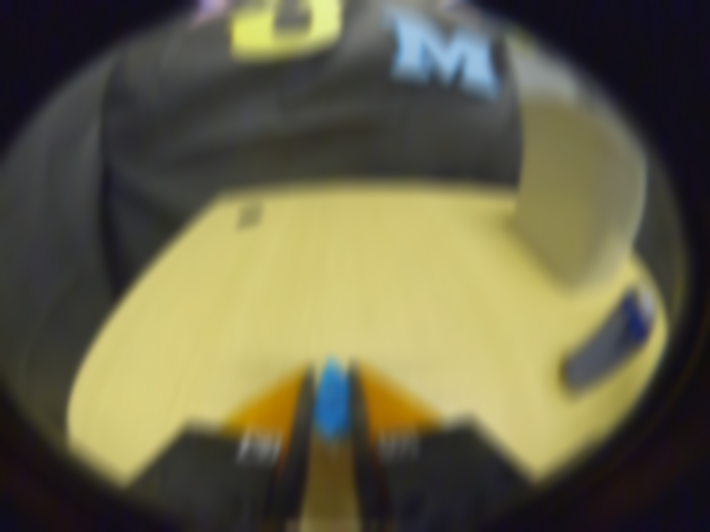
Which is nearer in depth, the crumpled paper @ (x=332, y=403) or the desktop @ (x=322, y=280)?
Of the desktop @ (x=322, y=280) and the crumpled paper @ (x=332, y=403), the one nearer the lens is the crumpled paper.
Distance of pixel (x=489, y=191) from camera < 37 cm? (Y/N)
N.
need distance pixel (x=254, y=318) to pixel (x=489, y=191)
The 3D distance between pixel (x=254, y=318) and pixel (x=489, y=191) comes to 78.3 cm.
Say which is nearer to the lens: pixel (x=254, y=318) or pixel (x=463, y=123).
The nearer to the camera, of pixel (x=254, y=318) and pixel (x=463, y=123), is pixel (x=254, y=318).
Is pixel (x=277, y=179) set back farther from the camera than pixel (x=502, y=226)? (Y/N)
Y.
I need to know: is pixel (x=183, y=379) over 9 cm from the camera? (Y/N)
Y.
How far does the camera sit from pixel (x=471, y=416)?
The z-distance from the camera to pixel (x=471, y=416) is 14.2 cm.
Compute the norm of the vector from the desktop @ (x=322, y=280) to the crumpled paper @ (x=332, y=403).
The straight-line distance between the desktop @ (x=322, y=280) and the crumpled paper @ (x=332, y=403) is 18.8 cm.
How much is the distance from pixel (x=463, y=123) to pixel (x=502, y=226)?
The straight-line distance between pixel (x=463, y=123) and pixel (x=502, y=226) is 38.2 cm.
